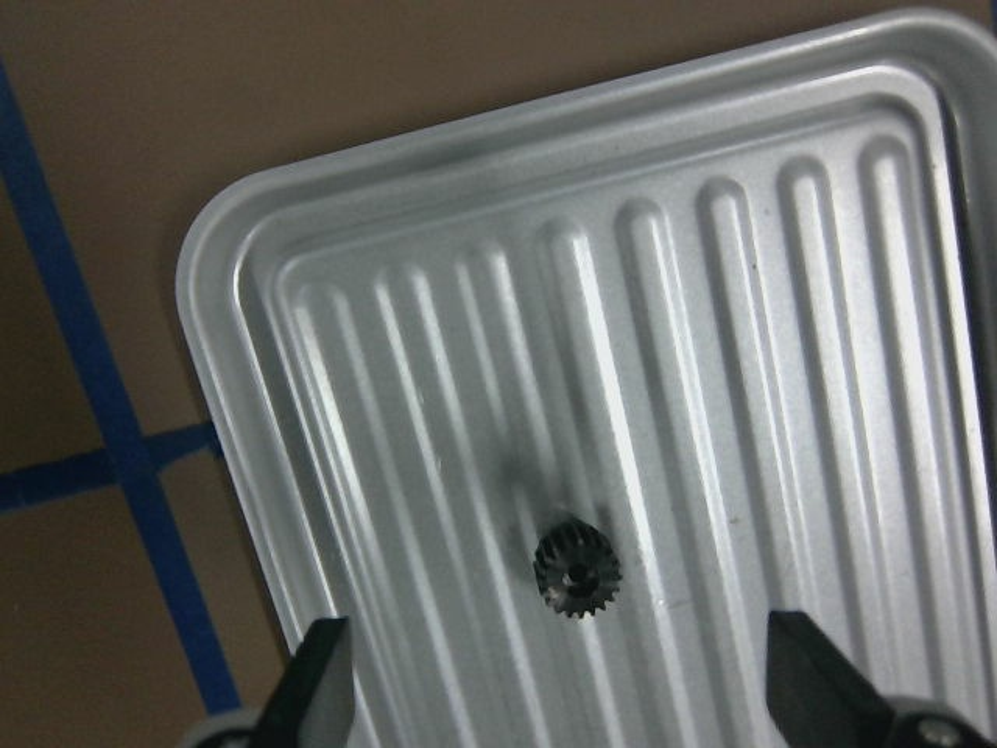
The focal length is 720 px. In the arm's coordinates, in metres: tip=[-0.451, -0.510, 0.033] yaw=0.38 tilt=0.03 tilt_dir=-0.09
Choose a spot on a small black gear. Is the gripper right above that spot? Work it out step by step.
Small black gear: at (577, 564)
Going straight down, the gripper lands at: (547, 595)
Error right in the picture ≈ 0.008 m
Error up in the picture ≈ 0.007 m
Picture right, in the arm's axes = (cos(yaw), sin(yaw)) = (cos(0.38), sin(0.38)) = (0.929, 0.371)
Picture up, in the arm's axes = (-sin(yaw), cos(yaw)) = (-0.371, 0.929)
Move = error right × picture right + error up × picture up = 0.008 × (0.929, 0.371) + 0.007 × (-0.371, 0.929) = (0.005, 0.009) m
New position = tip + move = (-0.451, -0.510) + (0.005, 0.009) = (-0.446, -0.501) m
Length of the move = √(0.005² + 0.009²) = 0.010 m
Lined up (within 0.02 m)? 0.010 < 0.02, so yes
